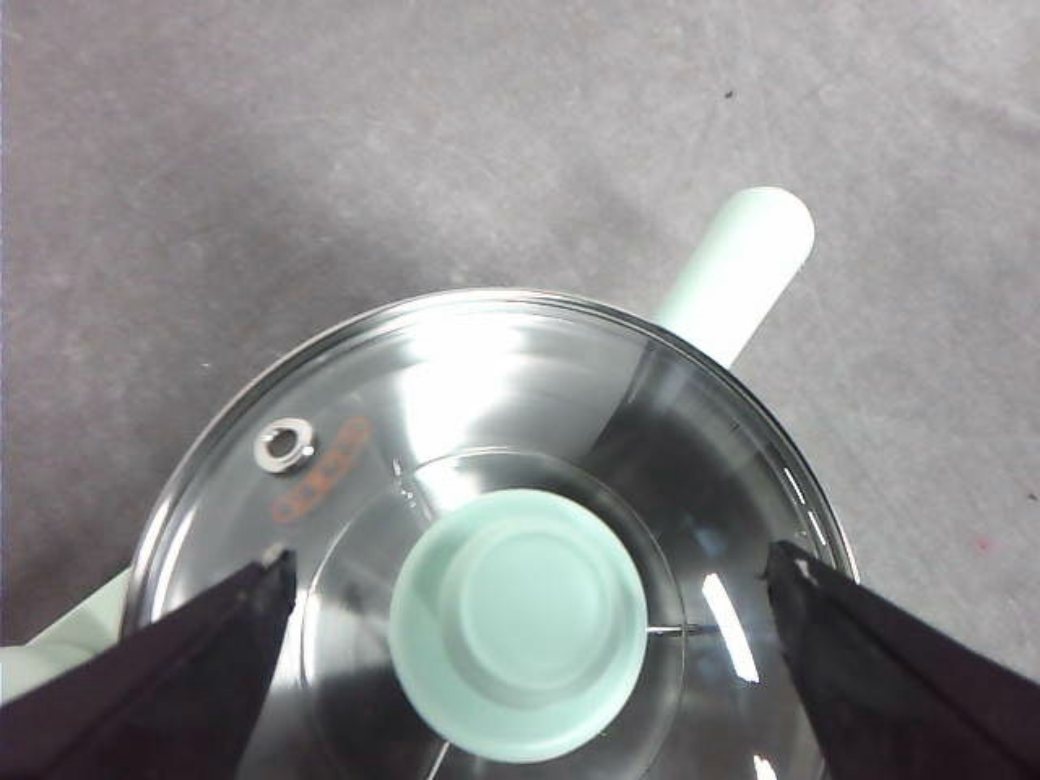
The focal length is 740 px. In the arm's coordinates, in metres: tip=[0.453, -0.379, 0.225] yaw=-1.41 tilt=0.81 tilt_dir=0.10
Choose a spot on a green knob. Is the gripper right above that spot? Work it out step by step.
Green knob: pixel (520, 624)
Going straight down, the gripper lands at: (538, 568)
Gap right in the image ≈ -0.002 m
Gap up in the image ≈ -0.009 m
Image right, in the arm's axes = (cos(yaw), sin(yaw)) = (cos(-1.41), sin(-1.41)) = (0.160, -0.987)
Image up, in the arm's axes = (-sin(yaw), cos(yaw)) = (0.987, 0.160)
Move = gap right × image right + gap up × image up = -0.002 × (0.160, -0.987) + (-0.009) × (0.987, 0.160) = (-0.009, 0.001) m
Goal = tip + move = (0.453, -0.379) + (-0.009, 0.001) = (0.444, -0.378) m
Length of the move = √((-0.009)² + 0.001²) = 0.009 m
Lined up (within 0.02 m)? 0.009 < 0.02, so yes
